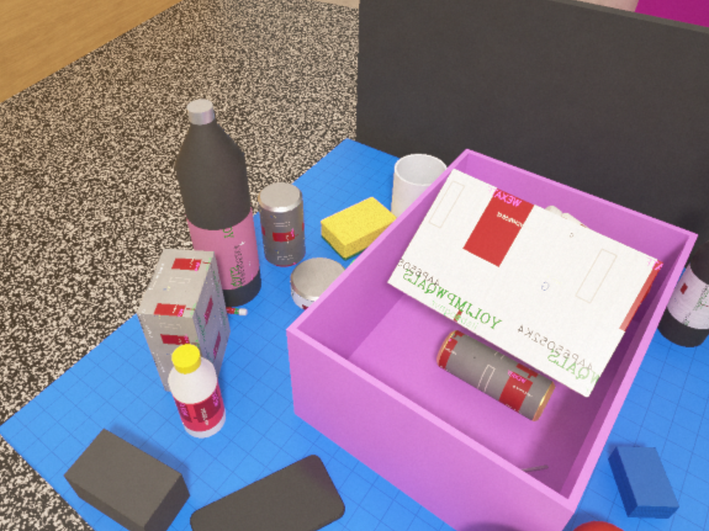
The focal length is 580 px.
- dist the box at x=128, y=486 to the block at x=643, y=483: 540 millimeters.
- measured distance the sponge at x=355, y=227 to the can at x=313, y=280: 125 millimeters.
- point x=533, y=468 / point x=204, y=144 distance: 522 millimeters.
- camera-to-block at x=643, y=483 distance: 658 millimeters.
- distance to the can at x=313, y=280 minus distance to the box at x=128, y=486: 233 millimeters.
